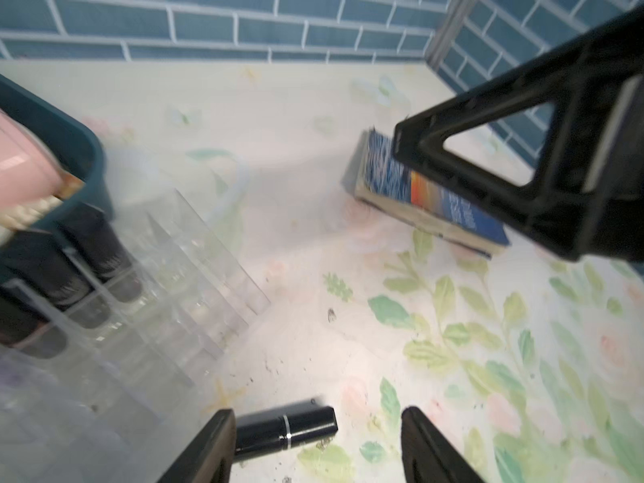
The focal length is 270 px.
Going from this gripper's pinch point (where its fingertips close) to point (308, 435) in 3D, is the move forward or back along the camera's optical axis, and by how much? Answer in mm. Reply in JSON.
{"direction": "forward", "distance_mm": 94}

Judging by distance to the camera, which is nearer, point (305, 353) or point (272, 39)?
point (305, 353)

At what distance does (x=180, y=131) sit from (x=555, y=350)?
513 mm

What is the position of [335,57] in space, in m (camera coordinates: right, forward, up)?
(0.024, 0.534, 0.323)

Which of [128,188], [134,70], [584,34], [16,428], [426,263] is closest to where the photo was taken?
[584,34]

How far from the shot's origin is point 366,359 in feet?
0.809

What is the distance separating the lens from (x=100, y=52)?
352mm

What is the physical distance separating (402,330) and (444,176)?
18.4 centimetres

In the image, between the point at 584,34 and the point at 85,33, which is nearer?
the point at 584,34

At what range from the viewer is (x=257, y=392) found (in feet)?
0.672

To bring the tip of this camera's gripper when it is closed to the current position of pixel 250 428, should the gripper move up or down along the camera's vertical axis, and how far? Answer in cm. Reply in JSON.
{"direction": "down", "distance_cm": 6.6}

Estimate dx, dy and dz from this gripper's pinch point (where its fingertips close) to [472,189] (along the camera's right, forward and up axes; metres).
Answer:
(0.072, 0.038, 0.079)

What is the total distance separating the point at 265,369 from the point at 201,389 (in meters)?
0.048

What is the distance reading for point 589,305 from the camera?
1.279 ft

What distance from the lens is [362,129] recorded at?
45.1cm

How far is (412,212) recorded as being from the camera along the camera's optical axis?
34.9 centimetres

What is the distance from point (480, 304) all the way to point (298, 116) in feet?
1.140

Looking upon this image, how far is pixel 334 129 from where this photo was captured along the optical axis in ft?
1.407

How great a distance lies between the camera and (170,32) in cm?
37.8

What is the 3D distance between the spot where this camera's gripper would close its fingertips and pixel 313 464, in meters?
0.140

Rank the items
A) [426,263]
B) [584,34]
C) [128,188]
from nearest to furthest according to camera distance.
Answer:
[584,34] → [128,188] → [426,263]

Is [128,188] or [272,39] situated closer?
[128,188]

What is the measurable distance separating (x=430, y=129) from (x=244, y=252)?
0.641ft

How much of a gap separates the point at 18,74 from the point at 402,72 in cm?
62.9

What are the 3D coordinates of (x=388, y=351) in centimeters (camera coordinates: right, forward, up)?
(6.4, 25.7, -10.1)

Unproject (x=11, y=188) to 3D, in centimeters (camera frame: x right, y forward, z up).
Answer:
(-20.0, 17.3, 3.2)

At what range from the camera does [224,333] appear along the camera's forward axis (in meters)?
0.220
